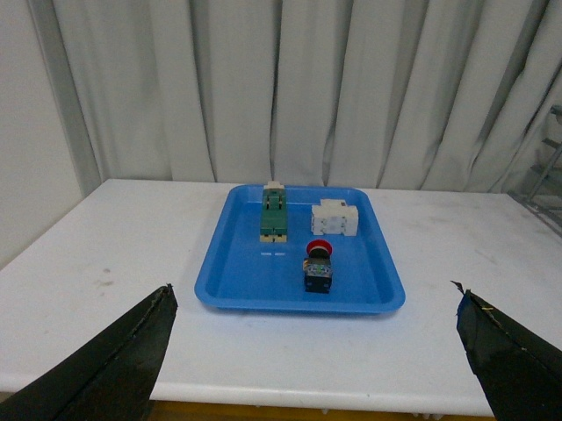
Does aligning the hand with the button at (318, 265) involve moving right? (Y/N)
Y
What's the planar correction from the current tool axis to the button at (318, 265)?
Go 0.042 metres right and 0.224 metres down.
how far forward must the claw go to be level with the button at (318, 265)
That'd be 0.298 metres.
